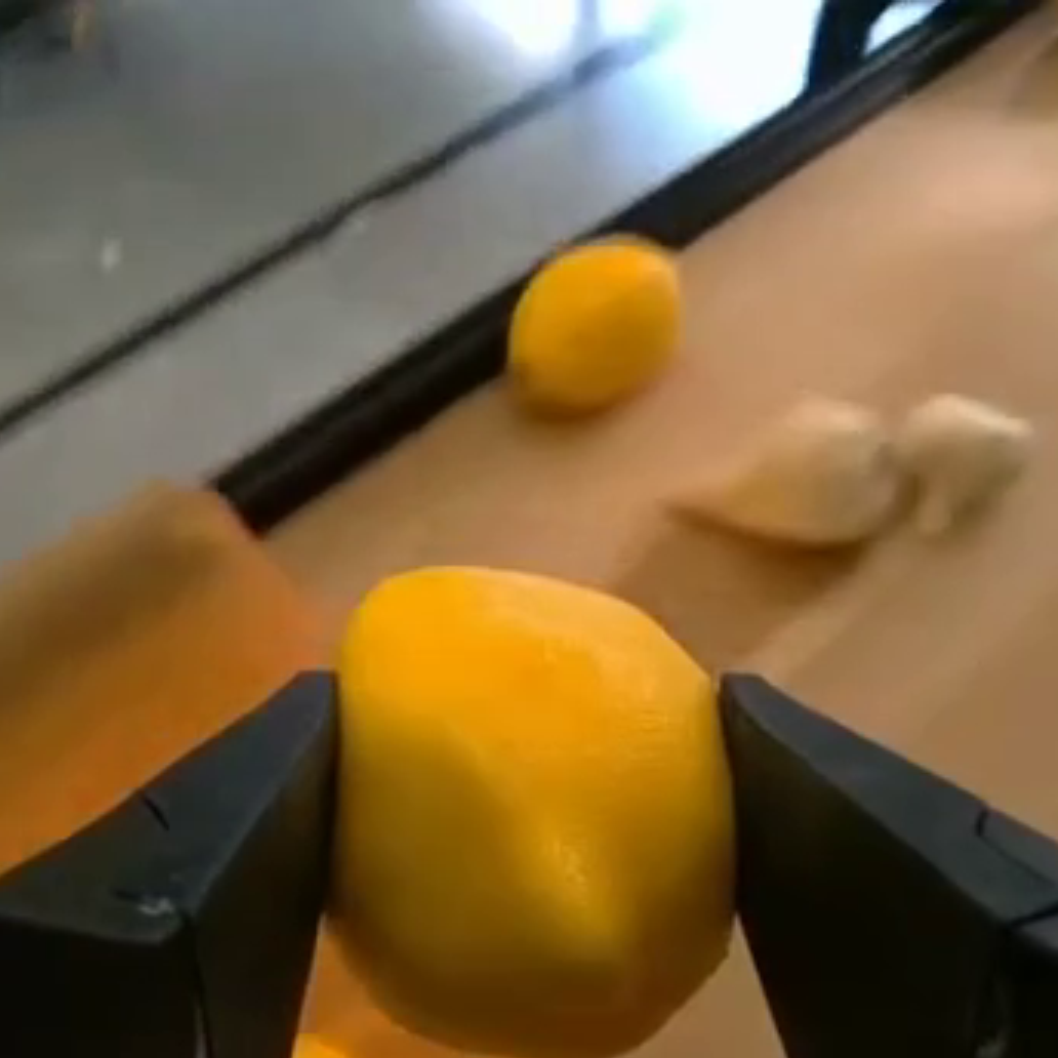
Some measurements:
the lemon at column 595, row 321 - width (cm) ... 5.9
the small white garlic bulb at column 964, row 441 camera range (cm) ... 29.9
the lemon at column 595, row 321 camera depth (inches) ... 13.3
